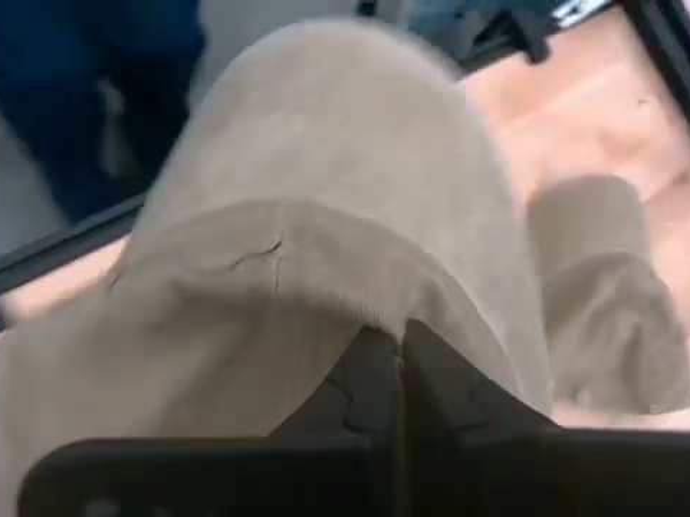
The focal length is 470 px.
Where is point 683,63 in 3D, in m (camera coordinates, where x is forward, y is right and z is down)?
(0.516, 0.380, -0.219)

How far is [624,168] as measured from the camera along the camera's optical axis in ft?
1.54

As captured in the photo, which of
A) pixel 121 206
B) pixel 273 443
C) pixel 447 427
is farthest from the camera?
pixel 121 206

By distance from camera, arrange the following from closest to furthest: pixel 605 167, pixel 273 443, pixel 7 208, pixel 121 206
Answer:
pixel 273 443 → pixel 121 206 → pixel 605 167 → pixel 7 208

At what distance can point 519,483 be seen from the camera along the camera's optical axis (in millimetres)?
46

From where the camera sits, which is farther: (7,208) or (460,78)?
(7,208)

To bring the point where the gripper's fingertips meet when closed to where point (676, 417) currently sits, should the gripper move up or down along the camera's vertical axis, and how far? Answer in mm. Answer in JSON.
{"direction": "down", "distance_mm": 129}

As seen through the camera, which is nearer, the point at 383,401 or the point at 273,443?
the point at 273,443

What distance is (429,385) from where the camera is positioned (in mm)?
74

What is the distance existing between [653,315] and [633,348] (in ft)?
0.10

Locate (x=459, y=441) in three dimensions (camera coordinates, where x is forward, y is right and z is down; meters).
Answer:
(0.061, 0.015, 0.024)

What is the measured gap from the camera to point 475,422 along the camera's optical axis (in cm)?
6.2

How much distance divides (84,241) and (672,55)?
1.998 ft

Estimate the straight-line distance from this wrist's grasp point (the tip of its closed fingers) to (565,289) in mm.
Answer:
297

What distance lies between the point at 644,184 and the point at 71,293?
0.52 metres

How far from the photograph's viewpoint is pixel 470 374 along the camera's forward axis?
77 millimetres

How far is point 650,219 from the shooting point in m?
0.47

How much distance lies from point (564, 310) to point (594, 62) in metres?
0.29

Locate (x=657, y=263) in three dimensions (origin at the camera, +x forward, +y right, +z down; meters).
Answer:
(0.461, 0.313, 0.005)

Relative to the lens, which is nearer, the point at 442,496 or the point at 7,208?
the point at 442,496

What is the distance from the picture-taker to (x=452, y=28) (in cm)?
42.7

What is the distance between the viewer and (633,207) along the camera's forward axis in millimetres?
396

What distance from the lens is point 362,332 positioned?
9.6 centimetres

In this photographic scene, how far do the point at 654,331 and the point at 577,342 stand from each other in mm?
71

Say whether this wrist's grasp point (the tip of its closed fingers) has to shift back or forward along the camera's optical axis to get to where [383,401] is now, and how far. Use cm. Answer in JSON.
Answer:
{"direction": "back", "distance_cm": 4.1}

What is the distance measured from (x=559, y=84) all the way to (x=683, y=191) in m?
0.19

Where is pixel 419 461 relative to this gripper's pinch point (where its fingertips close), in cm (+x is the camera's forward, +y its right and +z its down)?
(-3.0, 0.1, 1.6)
